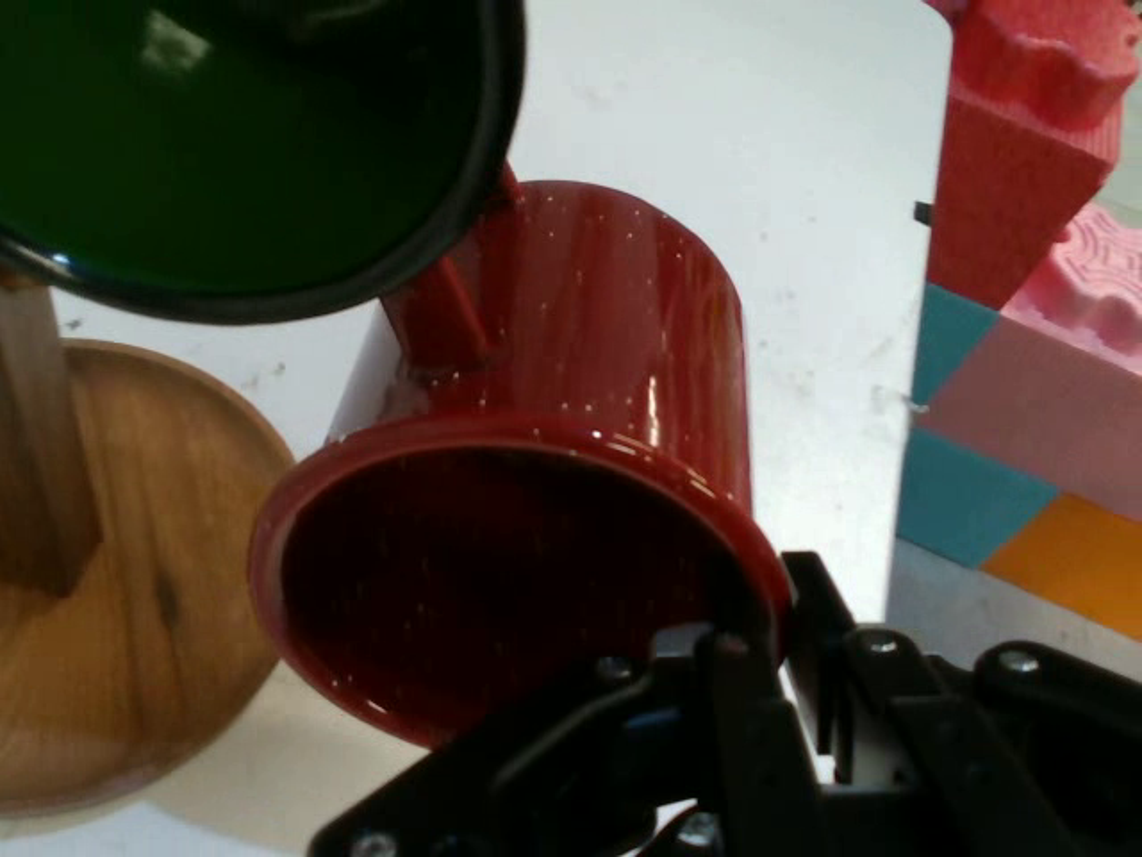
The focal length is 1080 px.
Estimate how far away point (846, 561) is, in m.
0.39
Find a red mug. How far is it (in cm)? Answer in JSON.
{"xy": [518, 504], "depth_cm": 23.1}
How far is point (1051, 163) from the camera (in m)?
0.77
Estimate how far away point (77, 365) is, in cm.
34.7
